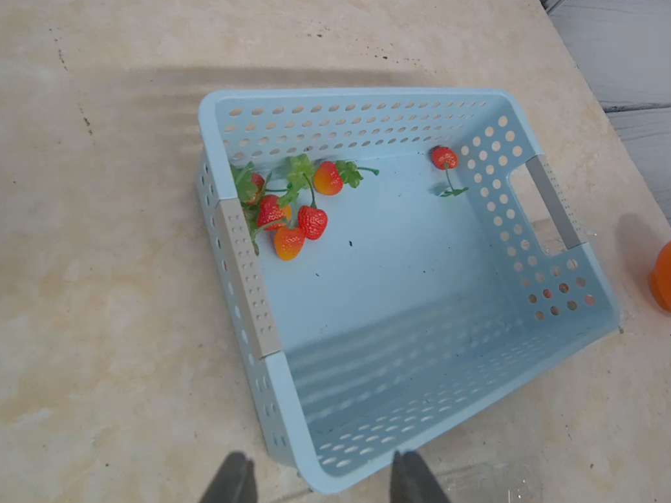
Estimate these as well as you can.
(1) Ignoring left-right and up-down, how far ahead of the fingers along the approach axis is the light blue perforated basket at (419, 311)?
Solution: 21.9 cm
(2) For alignment with the light blue perforated basket at (419, 311), is a left correction of the hand required? (yes/no)
Solution: no
(3) How far should you strafe to line up with the strawberry at (311, 217)?
Solution: right by 0.4 cm
(4) how far forward along the tool axis is the strawberry at (311, 217) relative to the finger tips
Solution: 22.1 cm
